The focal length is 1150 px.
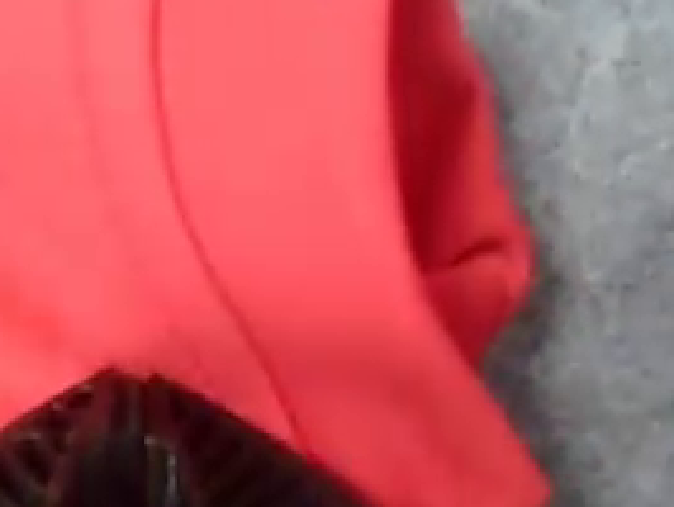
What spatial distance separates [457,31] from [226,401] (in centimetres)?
4.5

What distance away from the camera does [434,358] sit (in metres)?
0.114

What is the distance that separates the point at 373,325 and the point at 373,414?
1.0 cm

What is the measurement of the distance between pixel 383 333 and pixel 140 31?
0.128 ft

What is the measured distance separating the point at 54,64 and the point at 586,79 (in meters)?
0.055

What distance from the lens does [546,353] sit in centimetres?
12.3

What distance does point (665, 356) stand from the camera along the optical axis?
12.3cm

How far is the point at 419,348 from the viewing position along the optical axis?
11.4cm

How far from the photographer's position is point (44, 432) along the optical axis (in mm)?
112

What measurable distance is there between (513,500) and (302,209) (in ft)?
0.117

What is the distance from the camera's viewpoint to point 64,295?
0.400ft

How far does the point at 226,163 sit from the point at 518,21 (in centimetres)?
3.4

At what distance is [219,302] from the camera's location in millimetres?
118

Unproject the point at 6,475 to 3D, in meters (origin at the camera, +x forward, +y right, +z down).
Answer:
(0.107, -0.031, 0.021)

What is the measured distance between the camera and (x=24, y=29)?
4.67 inches

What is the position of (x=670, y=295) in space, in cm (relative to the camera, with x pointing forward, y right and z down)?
(12.3, 3.4, 0.4)

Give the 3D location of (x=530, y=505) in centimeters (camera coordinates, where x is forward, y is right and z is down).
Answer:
(11.7, 1.9, 2.5)

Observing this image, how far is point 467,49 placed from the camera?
0.118m
